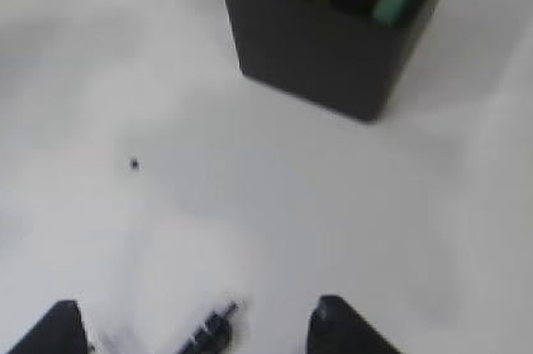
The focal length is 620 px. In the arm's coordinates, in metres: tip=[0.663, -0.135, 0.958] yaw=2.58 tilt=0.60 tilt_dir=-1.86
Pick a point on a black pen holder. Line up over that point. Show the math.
Black pen holder: at (322, 33)
Going straight down, the gripper lands at: (251, 295)
Gap right in the picture: about 0.032 m
Gap up in the picture: about 0.097 m
Picture right, in the arm's axes = (cos(yaw), sin(yaw)) = (cos(2.58), sin(2.58)) = (-0.846, 0.533)
Picture up, in the arm's axes = (-sin(yaw), cos(yaw)) = (-0.533, -0.846)
Move = gap right * picture right + gap up * picture up = 0.032 * (-0.846, 0.533) + 0.097 * (-0.533, -0.846) = (-0.079, -0.065) m
Goal = tip + move = (0.663, -0.135) + (-0.079, -0.065) = (0.584, -0.200) m
Length of the move = sqrt((-0.079)^2 + (-0.065)^2) = 0.102 m
Lined up to begin with (within 0.02 m)? 0.102 >= 0.02, so no
